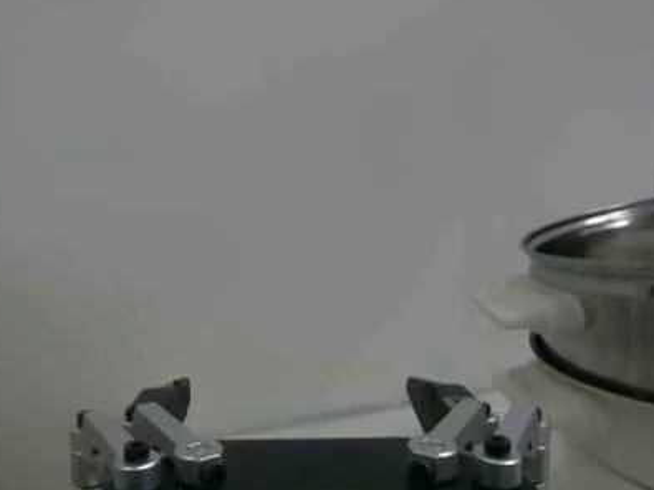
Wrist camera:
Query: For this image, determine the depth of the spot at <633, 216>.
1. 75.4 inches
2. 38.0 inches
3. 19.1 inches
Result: 3. 19.1 inches
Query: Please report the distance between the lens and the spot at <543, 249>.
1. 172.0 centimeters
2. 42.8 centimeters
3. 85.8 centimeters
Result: 2. 42.8 centimeters
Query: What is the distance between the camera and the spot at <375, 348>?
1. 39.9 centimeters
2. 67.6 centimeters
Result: 2. 67.6 centimeters
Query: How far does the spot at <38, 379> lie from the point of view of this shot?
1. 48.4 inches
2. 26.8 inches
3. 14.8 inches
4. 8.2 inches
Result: 2. 26.8 inches
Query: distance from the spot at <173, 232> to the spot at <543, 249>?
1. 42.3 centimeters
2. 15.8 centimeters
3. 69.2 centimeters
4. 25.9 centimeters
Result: 1. 42.3 centimeters
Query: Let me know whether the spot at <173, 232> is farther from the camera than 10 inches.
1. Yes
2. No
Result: 1. Yes
